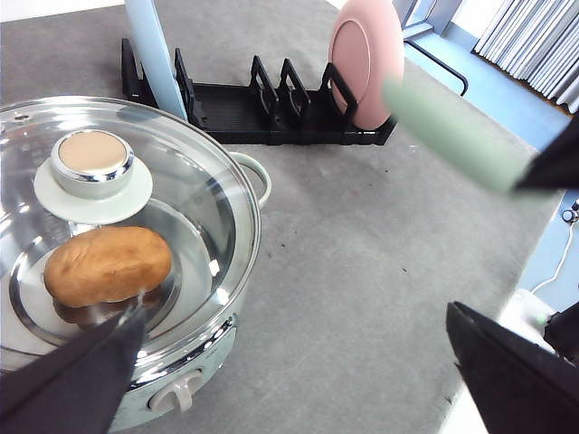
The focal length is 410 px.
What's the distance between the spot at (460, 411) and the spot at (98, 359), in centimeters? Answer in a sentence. The distance from the spot at (460, 411) to the spot at (98, 359) is 45.5 cm.
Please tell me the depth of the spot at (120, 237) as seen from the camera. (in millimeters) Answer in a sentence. The spot at (120, 237) sits 338 mm from the camera.
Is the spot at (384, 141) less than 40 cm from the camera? no
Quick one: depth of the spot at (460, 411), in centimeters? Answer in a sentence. From the viewpoint of this photo, the spot at (460, 411) is 44.2 cm away.
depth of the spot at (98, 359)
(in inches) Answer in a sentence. Measured from the camera, the spot at (98, 359) is 3.2 in away.
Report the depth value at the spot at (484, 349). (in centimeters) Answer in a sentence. Measured from the camera, the spot at (484, 349) is 9.3 cm away.
